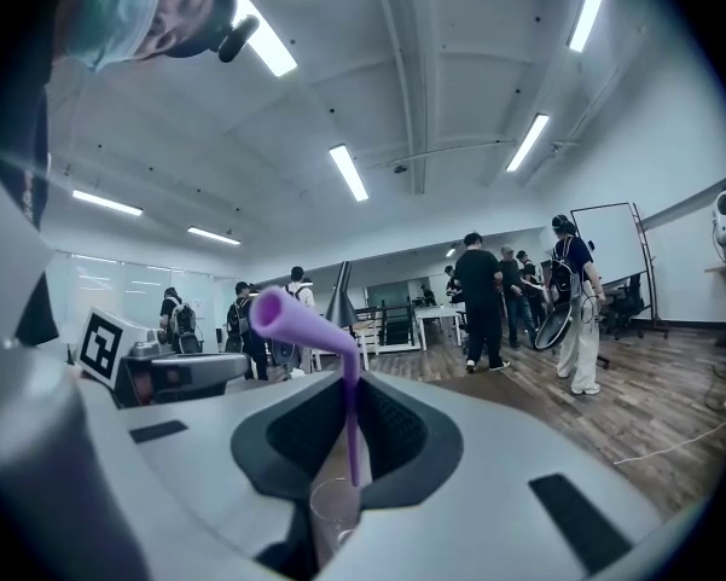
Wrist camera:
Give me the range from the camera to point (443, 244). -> Point (443, 244) has a depth from the camera of 12.2ft.
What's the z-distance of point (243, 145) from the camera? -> The z-distance from the camera to point (243, 145) is 6.7ft.
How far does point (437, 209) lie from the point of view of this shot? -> Seen from the camera, point (437, 209) lies at a depth of 11.9ft.
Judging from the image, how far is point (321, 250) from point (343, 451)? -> The distance of point (321, 250) from point (343, 451) is about 14.2ft.
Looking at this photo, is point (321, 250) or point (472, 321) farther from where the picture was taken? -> Comparing point (321, 250) with point (472, 321), the object at greater depth is point (321, 250).
